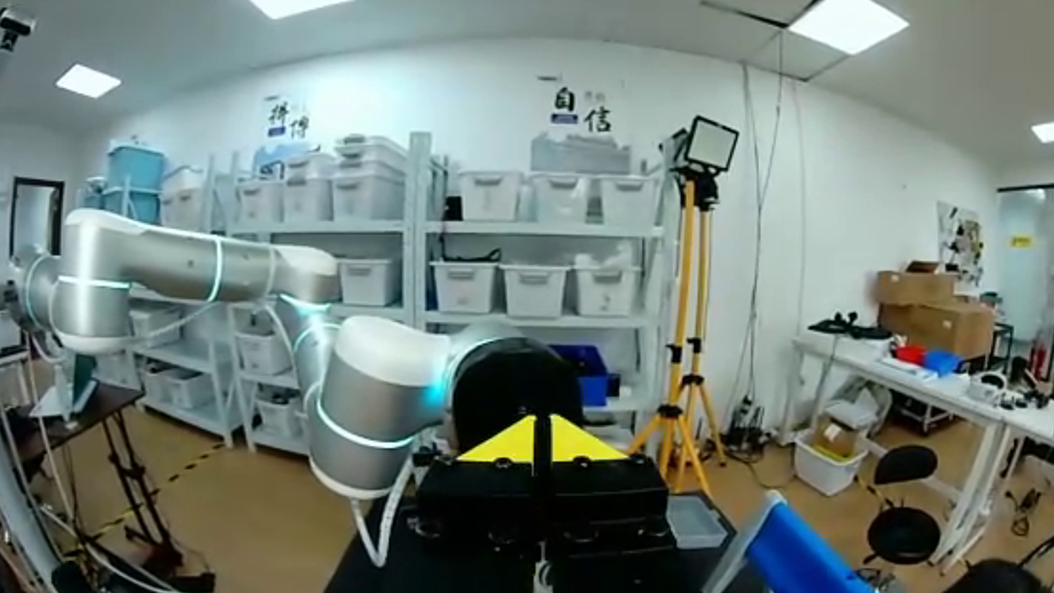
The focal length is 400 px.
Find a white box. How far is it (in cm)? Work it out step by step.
Position in the image: (534, 286)
Edge pixels: (506, 291), (563, 291)
Span in pixels = 563 - 506 = 57 px
Physical span: about 24.8 cm
Distance from the camera = focal length * physical span / span in pixels = 400 * 24.8 / 57 = 174.0 cm
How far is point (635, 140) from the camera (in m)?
2.324
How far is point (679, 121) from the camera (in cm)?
232.8
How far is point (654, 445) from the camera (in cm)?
189.9
